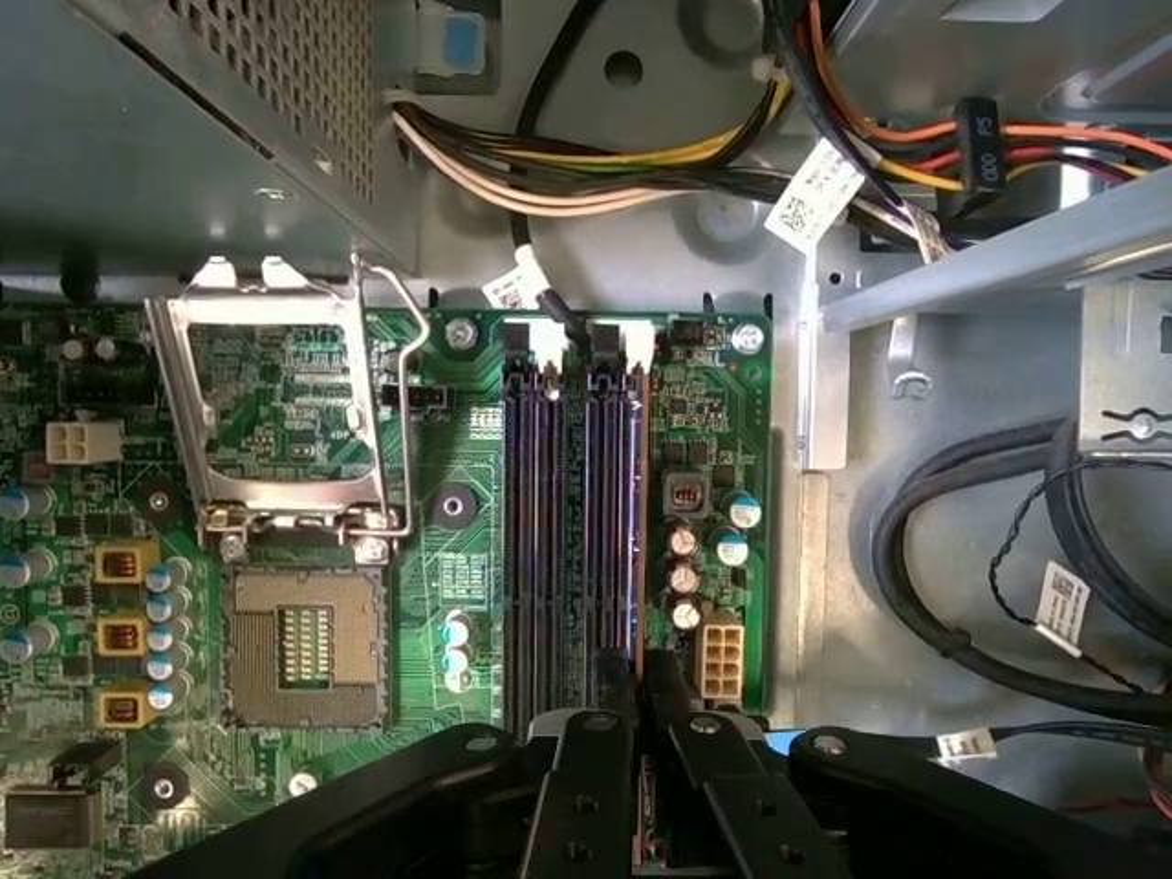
From this vantage point, how far off is the square processor socket at 306,630?
Options: 0.30 metres | 0.18 metres
0.18 metres
What gripper opening do I need for the square processor socket at 306,630?
Options: 0.04 metres | 0.08 metres | 0.02 metres | 0.01 metres
0.04 metres
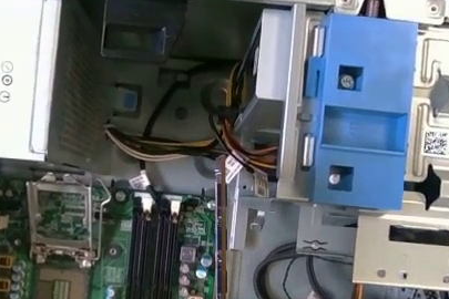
From this vantage point, how far off is the blue bracket at 359,80?
Options: 0.19 metres | 0.10 metres | 0.03 metres | 0.05 metres
0.19 metres
What gripper opening do I need for the blue bracket at 359,80?
Options: 0.01 metres | 0.07 metres | 0.02 metres | 0.04 metres
0.04 metres
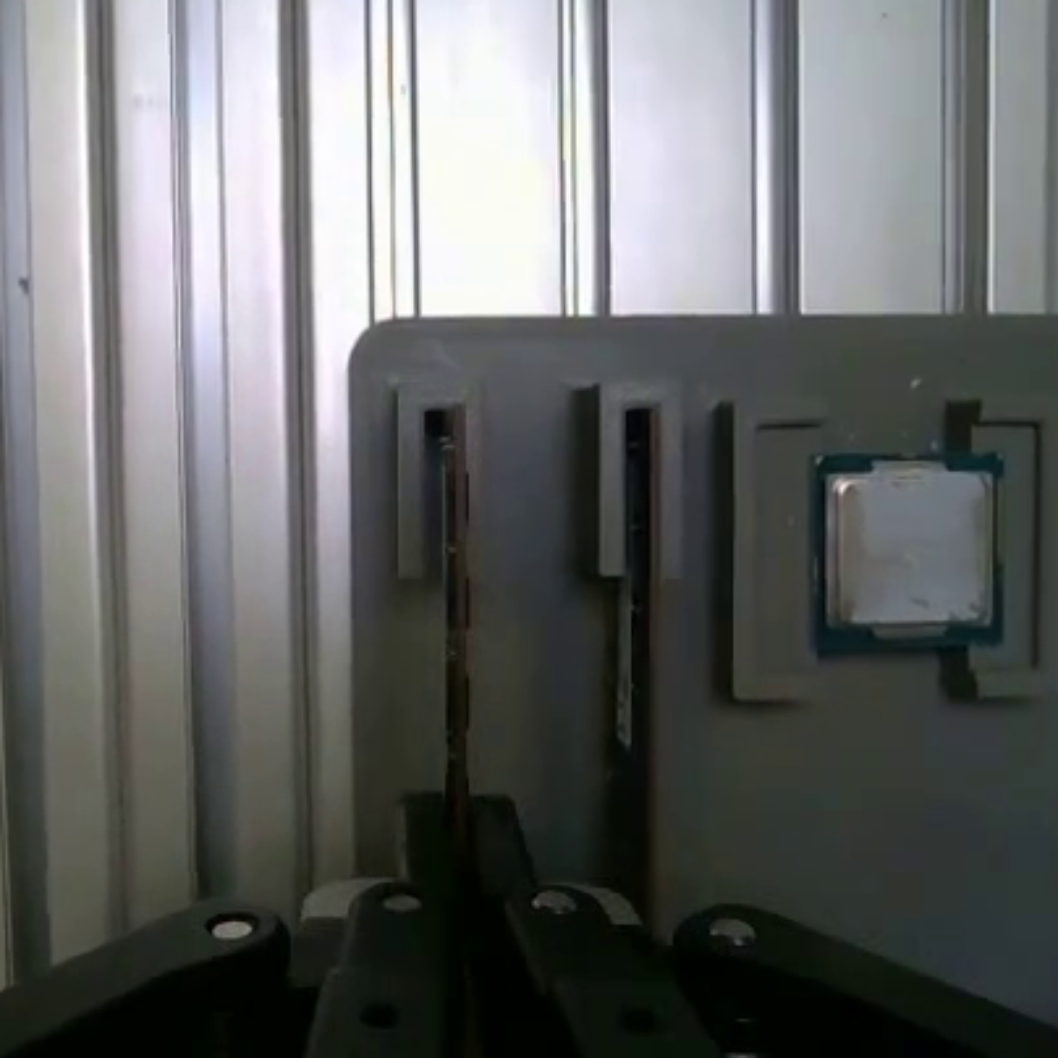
From this vantage point, how far off is the square silver processor chip?
Options: 0.06 metres | 0.04 metres | 0.19 metres | 0.11 metres
0.19 metres
What gripper opening do I need for the square silver processor chip?
Options: 0.02 metres | 0.01 metres | 0.03 metres
0.03 metres
